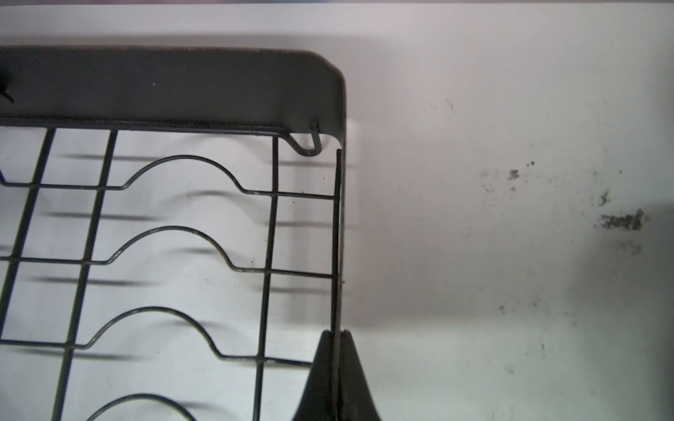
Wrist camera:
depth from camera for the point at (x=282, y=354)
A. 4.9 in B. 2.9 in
A. 4.9 in
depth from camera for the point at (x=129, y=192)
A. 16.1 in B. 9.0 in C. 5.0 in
C. 5.0 in
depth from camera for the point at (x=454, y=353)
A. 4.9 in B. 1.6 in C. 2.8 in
A. 4.9 in
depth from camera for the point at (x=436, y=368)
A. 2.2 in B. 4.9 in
B. 4.9 in
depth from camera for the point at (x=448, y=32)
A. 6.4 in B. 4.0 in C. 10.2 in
A. 6.4 in
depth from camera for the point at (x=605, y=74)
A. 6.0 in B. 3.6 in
A. 6.0 in
